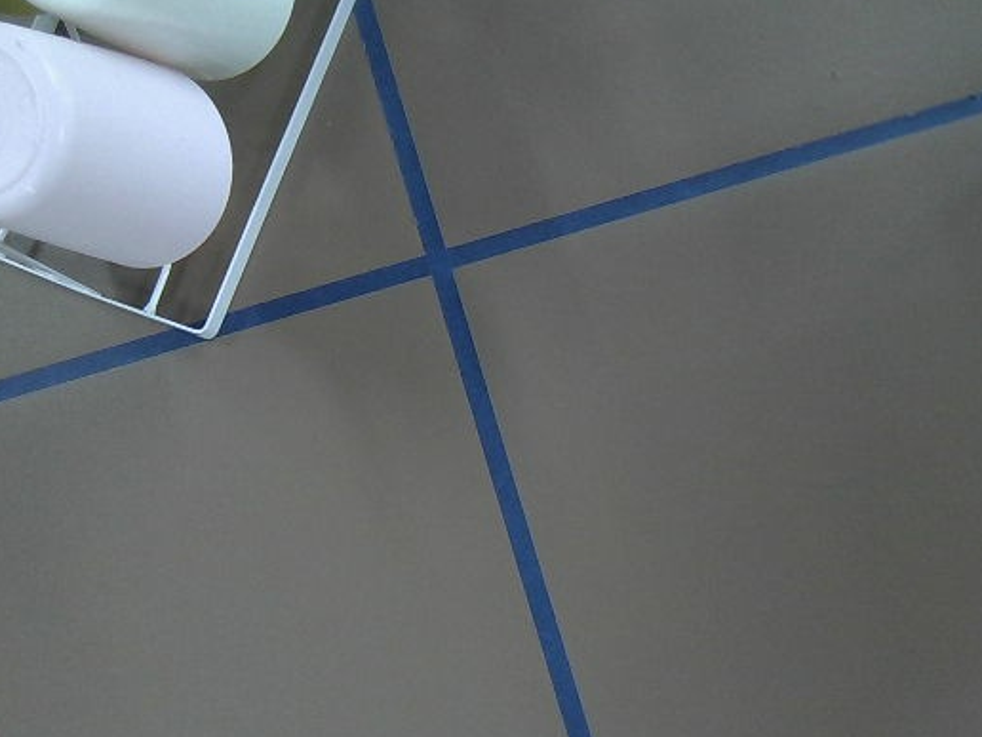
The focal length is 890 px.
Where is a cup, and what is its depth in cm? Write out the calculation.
Pixel: (86, 149)
Opposite edges: (39, 238), (95, 46)
Span in pixels = sqrt((95 - 39)^2 + (238 - 46)^2) = 200 px
Physical span: about 6.2 cm
Depth = focal length * physical span / span in pixels = 890 * 6.2 / 200 = 27.6 cm
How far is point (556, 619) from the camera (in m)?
0.40
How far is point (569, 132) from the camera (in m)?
0.42
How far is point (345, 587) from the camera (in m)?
0.40
